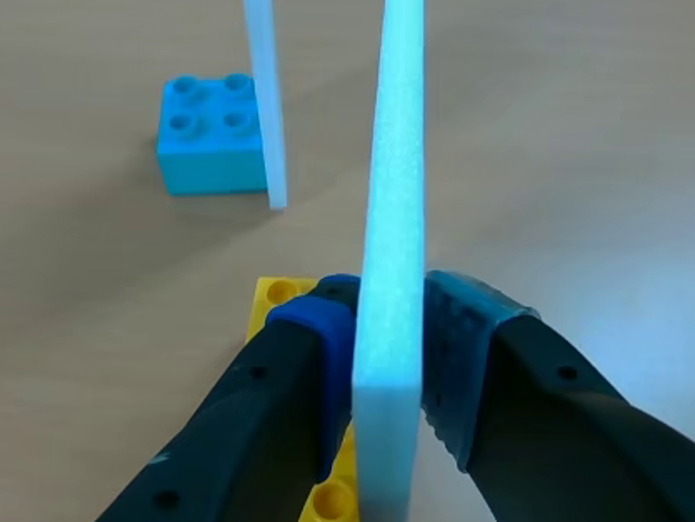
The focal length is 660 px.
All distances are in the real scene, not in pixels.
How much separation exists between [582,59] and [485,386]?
18.8 cm

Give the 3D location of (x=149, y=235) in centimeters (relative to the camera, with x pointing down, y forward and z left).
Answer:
(-0.7, 19.3, 5.8)

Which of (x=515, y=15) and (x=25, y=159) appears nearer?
(x=25, y=159)

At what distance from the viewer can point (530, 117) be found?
227 mm

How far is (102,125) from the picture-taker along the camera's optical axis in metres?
0.218

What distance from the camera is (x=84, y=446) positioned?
157mm

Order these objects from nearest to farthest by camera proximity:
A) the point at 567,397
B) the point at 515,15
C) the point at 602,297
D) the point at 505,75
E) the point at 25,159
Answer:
1. the point at 567,397
2. the point at 602,297
3. the point at 25,159
4. the point at 505,75
5. the point at 515,15

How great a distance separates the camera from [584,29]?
10.09 inches

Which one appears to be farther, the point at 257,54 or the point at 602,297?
the point at 602,297

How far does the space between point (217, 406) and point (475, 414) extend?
0.042 metres

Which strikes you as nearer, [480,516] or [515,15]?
[480,516]

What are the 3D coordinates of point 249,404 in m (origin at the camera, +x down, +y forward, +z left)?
(0.018, 0.081, 0.012)

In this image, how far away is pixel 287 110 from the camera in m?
0.225

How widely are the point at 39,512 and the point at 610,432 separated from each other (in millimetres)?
131

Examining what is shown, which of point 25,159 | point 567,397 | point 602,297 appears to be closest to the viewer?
point 567,397

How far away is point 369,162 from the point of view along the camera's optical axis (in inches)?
8.38

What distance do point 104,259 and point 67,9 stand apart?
12.3cm

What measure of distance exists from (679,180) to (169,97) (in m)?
0.164

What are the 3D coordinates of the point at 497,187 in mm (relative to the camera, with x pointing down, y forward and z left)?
(-23, 209, -48)

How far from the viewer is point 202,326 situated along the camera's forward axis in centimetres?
17.7

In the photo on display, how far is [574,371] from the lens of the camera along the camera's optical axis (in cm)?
8.7

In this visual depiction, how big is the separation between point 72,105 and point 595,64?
188 mm

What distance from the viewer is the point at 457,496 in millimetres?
154
